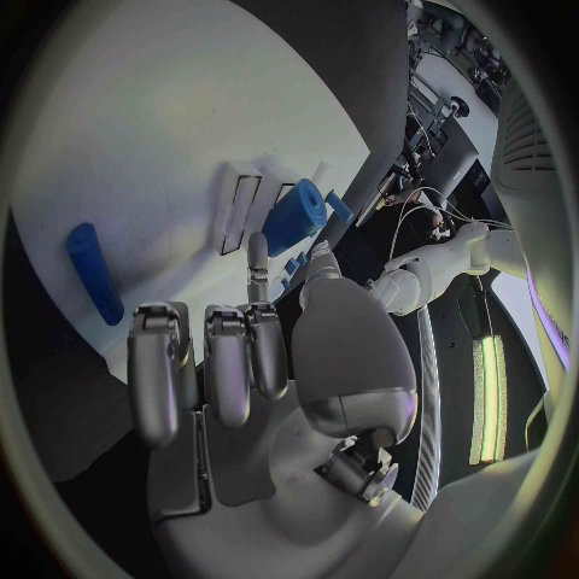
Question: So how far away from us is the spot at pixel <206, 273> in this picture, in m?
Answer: 0.139 meters

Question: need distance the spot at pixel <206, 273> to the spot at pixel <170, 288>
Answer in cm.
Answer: 3.6 centimeters

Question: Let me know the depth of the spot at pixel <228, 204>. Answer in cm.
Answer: 9.5 centimeters

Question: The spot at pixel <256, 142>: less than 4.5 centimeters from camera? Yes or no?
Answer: No

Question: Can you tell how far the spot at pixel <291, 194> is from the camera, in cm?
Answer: 10.7 centimeters

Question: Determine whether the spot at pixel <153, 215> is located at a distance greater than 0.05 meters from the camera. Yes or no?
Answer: Yes

